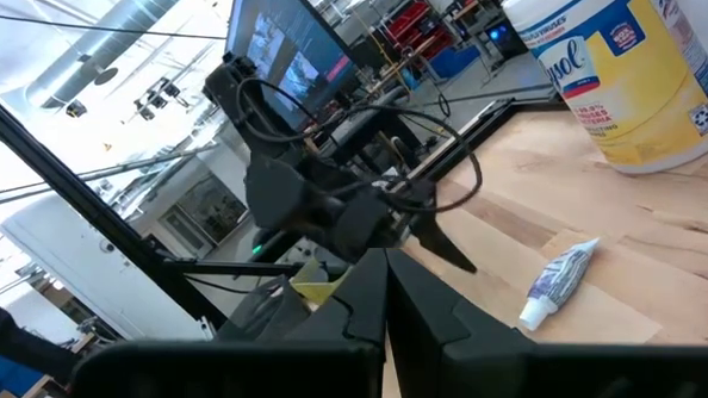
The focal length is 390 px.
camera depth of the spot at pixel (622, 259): 1 foot.
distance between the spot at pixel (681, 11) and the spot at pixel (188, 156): 16 feet.
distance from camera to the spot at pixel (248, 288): 3 feet.
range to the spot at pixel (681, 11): 1 foot.
